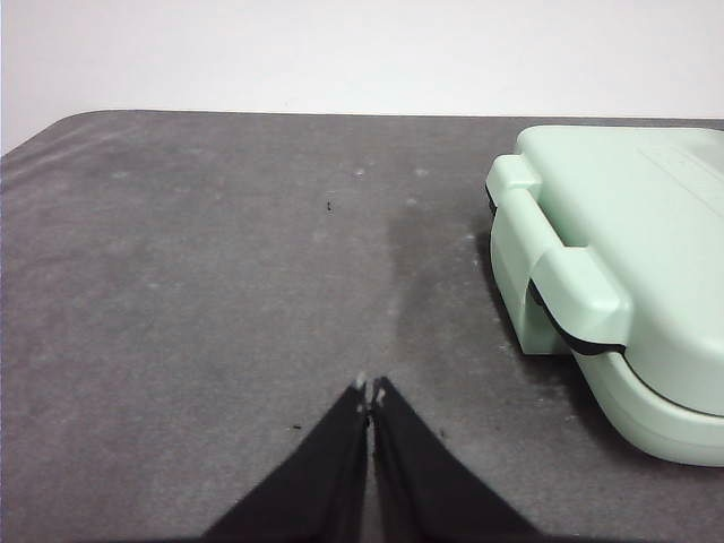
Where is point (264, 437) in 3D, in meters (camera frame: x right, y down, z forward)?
(-0.052, 0.081, 0.253)

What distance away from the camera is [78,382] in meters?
0.279

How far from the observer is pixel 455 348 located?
1.010 ft

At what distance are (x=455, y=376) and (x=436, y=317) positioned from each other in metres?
0.053

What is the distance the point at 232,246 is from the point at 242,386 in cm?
15.0

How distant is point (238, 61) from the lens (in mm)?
651

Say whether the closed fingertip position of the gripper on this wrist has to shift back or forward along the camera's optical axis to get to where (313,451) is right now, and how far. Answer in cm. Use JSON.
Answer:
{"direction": "back", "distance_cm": 3.7}

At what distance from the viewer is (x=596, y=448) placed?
0.251 m

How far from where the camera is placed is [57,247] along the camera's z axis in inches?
15.45

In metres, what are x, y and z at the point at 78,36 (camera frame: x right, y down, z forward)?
(-0.355, -0.286, 0.626)

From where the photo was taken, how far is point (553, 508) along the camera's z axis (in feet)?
0.738

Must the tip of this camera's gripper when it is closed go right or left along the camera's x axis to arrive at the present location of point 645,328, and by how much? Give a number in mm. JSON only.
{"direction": "right", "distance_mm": 109}

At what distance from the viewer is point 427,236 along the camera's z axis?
1.372ft

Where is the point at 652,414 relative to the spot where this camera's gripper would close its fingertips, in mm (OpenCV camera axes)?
(111, 27, 82)

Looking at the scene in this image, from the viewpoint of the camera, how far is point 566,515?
0.222 metres

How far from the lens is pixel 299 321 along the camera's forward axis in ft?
1.070

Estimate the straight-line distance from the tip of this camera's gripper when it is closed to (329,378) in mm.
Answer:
167

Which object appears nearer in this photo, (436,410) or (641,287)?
(641,287)

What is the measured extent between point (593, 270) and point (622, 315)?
0.090 ft

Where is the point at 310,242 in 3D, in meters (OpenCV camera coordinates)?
(-0.048, -0.023, 0.407)

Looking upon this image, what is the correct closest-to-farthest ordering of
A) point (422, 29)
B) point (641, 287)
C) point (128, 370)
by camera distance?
point (641, 287), point (128, 370), point (422, 29)

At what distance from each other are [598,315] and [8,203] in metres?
0.483

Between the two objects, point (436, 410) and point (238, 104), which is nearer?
point (436, 410)

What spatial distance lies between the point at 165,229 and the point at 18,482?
23.0 cm

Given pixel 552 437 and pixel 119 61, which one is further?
pixel 119 61

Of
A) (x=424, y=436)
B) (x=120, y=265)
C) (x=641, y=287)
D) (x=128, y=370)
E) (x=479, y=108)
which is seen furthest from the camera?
(x=479, y=108)

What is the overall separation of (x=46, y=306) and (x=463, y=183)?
0.364 metres
